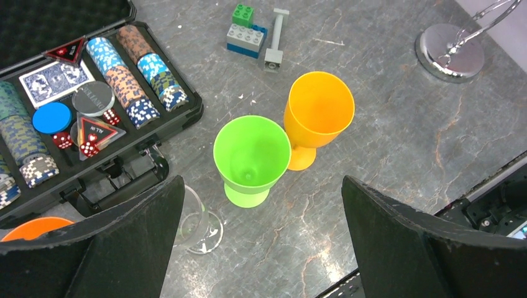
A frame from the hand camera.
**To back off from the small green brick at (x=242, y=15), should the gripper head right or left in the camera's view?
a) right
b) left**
a

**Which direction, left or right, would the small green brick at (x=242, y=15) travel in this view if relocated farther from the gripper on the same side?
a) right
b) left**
b

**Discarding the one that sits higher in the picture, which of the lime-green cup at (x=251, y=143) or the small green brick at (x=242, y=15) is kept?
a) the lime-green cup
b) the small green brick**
a

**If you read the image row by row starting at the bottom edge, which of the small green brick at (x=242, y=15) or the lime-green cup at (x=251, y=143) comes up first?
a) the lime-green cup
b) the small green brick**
a

